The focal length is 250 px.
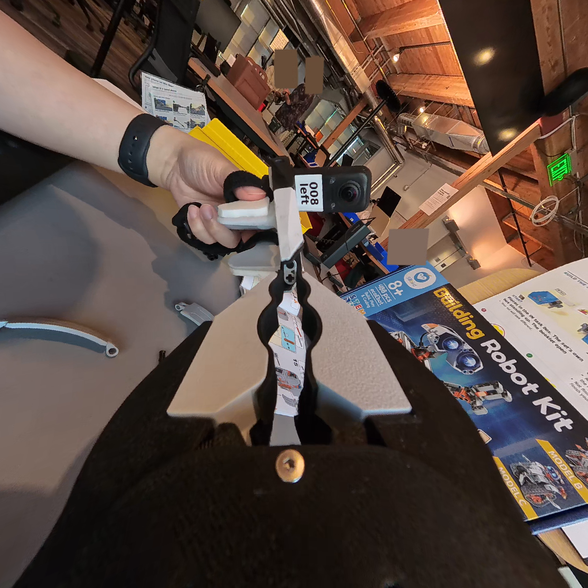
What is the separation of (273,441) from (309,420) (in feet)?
0.175

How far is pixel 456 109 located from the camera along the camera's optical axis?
453.7cm

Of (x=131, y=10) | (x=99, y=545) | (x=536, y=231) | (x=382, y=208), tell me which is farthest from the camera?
(x=536, y=231)

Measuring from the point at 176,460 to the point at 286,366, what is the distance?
291mm

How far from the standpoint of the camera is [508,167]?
4.230 metres

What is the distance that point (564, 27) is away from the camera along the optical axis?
86.01 inches

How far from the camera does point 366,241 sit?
228.2 cm

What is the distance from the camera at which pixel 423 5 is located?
3.490m

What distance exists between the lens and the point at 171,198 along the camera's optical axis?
403 mm

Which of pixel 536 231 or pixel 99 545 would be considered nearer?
pixel 99 545

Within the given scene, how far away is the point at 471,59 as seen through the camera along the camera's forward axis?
90.65 inches

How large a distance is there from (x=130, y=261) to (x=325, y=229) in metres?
3.973

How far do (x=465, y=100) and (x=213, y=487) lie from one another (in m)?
5.547

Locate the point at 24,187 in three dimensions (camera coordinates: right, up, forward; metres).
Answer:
(-0.238, 0.094, 0.217)

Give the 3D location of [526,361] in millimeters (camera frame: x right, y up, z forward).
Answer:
(263, -76, 278)

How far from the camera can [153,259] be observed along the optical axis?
0.288 meters

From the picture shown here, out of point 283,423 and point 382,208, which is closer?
point 283,423
